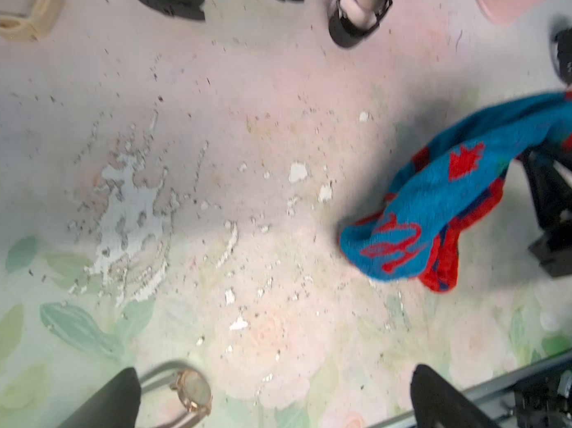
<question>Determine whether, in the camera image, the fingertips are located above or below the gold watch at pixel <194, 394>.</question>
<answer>above</answer>
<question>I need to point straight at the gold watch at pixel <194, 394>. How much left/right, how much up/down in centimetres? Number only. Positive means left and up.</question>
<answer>[6.5, -13.6]</answer>
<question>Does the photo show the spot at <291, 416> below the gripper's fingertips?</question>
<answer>yes</answer>
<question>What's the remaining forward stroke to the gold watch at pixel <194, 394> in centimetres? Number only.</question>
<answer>7.6</answer>
